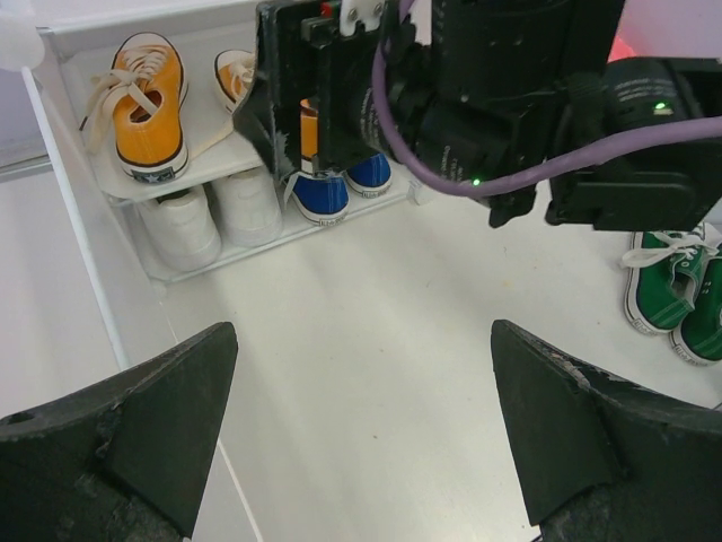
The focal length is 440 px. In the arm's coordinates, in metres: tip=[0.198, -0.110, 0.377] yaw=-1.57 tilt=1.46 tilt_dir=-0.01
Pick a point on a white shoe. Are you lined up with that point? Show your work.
White shoe: pixel (184, 236)
Where the gripper would land if it went straight down: (330, 481)
Offset right in the image ≈ -0.179 m
Offset up in the image ≈ 0.243 m
Image right, in the arm's axes = (cos(yaw), sin(yaw)) = (cos(-1.57), sin(-1.57)) = (0.001, -1.000)
Image up, in the arm's axes = (-sin(yaw), cos(yaw)) = (1.000, 0.001)
Move = offset right × image right + offset up × image up = -0.179 × (0.001, -1.000) + 0.243 × (1.000, 0.001) = (0.243, 0.179) m
Target = tip + move = (0.198, -0.110) + (0.243, 0.179) = (0.441, 0.069) m
Length of the move = √(0.243² + 0.179²) = 0.302 m
Lined up (within 0.02 m)? 0.302 ≥ 0.02, so no
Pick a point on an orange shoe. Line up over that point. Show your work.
Orange shoe: pixel (141, 93)
Where the gripper would land if it went straight down: (330, 481)
Offset right in the image ≈ -0.212 m
Offset up in the image ≈ 0.330 m
Image right, in the arm's axes = (cos(yaw), sin(yaw)) = (cos(-1.57), sin(-1.57)) = (0.001, -1.000)
Image up, in the arm's axes = (-sin(yaw), cos(yaw)) = (1.000, 0.001)
Move = offset right × image right + offset up × image up = -0.212 × (0.001, -1.000) + 0.330 × (1.000, 0.001) = (0.330, 0.212) m
Target = tip + move = (0.198, -0.110) + (0.330, 0.212) = (0.528, 0.102) m
Length of the move = √(0.330² + 0.212²) = 0.392 m
Lined up already (within 0.02 m)? 0.392 ≥ 0.02, so no
